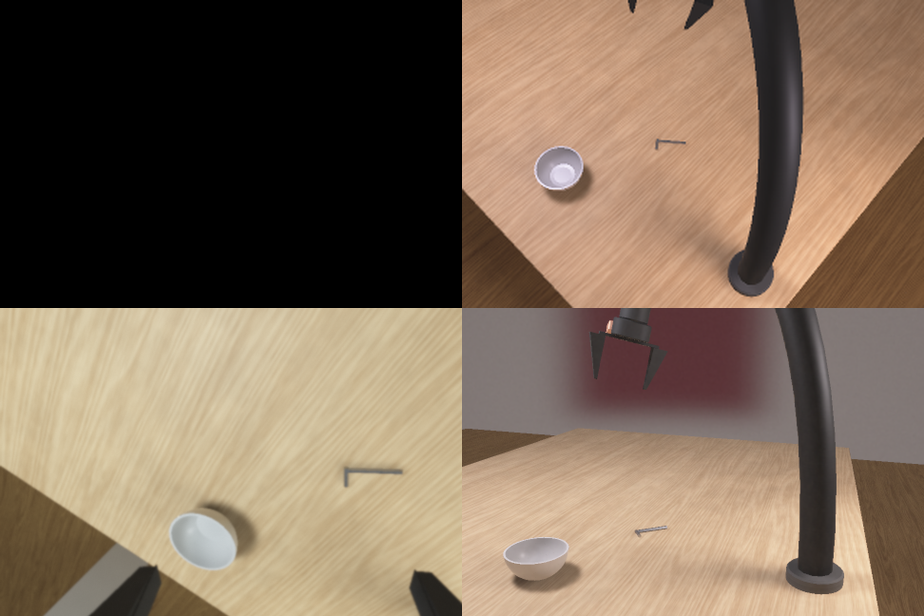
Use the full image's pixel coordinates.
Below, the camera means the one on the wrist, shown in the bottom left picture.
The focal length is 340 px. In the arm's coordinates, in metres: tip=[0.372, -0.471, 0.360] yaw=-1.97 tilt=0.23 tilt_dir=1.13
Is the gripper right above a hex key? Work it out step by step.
Hex key: at (366, 470)
Going straight down, the gripper lands at: (347, 384)
Offset right in the image ~ 0.034 m
Offset up in the image ~ -0.096 m
Image right, in the arm's axes = (cos(yaw), sin(yaw)) = (cos(-1.97), sin(-1.97)) = (-0.389, -0.921)
Image up, in the arm's axes = (-sin(yaw), cos(yaw)) = (0.921, -0.389)
Move = offset right * image right + offset up * image up = 0.034 * (-0.389, -0.921) + (-0.096) * (0.921, -0.389) = (-0.102, 0.006) m
New position = tip + move = (0.372, -0.471) + (-0.102, 0.006) = (0.270, -0.465) m
Length of the move = sqrt((-0.102)**2 + 0.006**2) = 0.102 m
Lined up (within 0.02 m)? 0.102 >= 0.02, so no
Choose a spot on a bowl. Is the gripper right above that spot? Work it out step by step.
Bowl: at (204, 538)
Going straight down, the gripper lands at: (347, 384)
Offset right in the image ~ -0.187 m
Offset up in the image ~ -0.245 m
Image right, in the arm's axes = (cos(yaw), sin(yaw)) = (cos(-1.97), sin(-1.97)) = (-0.389, -0.921)
Image up, in the arm's axes = (-sin(yaw), cos(yaw)) = (0.921, -0.389)
Move = offset right * image right + offset up * image up = -0.187 * (-0.389, -0.921) + (-0.245) * (0.921, -0.389) = (-0.153, 0.268) m
New position = tip + move = (0.372, -0.471) + (-0.153, 0.268) = (0.219, -0.203) m
Length of the move = sqrt((-0.153)**2 + 0.268**2) = 0.309 m
Lined up (within 0.02 m)? 0.309 >= 0.02, so no
